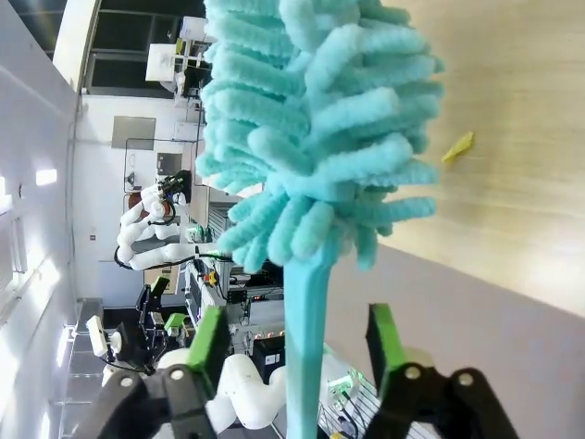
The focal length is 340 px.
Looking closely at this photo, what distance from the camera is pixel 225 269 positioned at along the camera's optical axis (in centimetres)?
231.4

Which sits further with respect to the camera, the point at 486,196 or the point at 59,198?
the point at 59,198

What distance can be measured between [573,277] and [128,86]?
6.768 metres

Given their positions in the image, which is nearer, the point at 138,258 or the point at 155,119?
the point at 138,258

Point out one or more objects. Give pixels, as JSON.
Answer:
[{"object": "fluffy teal duster", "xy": [319, 137]}]

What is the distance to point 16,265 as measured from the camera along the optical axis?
100.26 inches

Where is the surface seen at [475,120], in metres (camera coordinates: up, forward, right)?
(0.055, 0.161, 0.101)

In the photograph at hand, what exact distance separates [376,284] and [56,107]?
5061mm

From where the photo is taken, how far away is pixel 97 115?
532.2 centimetres

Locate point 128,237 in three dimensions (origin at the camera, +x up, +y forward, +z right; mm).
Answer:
(-118, 2077, -1112)

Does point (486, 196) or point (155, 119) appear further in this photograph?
point (155, 119)

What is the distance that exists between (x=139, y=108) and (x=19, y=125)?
3.274 m

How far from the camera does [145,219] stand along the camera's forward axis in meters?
2.237

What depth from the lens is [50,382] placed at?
3136 millimetres

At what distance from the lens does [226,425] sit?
89.2 cm

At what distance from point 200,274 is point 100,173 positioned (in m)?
4.172

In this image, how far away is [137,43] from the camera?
528.9cm

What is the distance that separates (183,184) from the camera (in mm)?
2506
